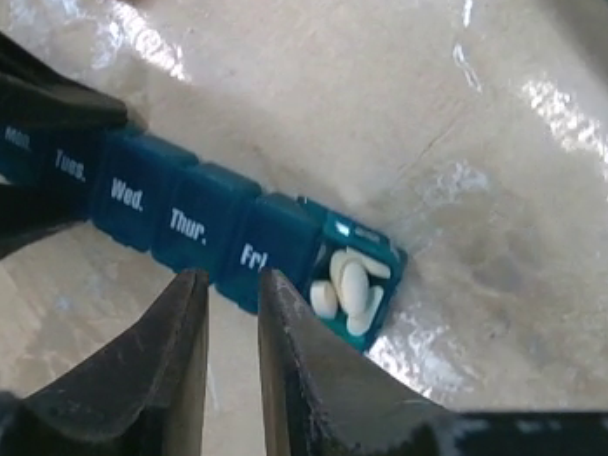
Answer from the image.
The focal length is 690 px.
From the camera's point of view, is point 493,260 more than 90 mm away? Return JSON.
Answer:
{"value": true}
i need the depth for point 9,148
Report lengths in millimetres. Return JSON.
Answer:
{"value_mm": 267}
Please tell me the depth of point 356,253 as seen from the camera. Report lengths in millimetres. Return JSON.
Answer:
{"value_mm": 228}
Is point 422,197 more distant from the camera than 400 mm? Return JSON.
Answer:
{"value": false}
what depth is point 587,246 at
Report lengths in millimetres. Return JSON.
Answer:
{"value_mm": 226}
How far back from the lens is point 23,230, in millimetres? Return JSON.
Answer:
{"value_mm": 240}
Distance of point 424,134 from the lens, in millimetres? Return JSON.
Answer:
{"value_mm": 240}
